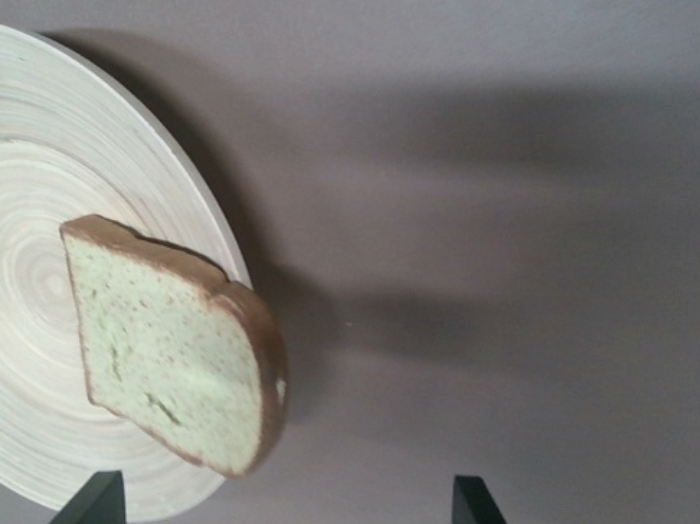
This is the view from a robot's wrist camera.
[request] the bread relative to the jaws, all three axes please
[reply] left: 2.4 in, up: 0.7 in, forward: 4.3 in
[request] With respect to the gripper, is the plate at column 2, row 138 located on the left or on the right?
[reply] left
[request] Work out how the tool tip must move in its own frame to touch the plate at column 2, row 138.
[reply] left: 6.5 in, up: 4.8 in, forward: 5.9 in
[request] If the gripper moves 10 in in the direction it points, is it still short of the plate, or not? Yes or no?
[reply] no
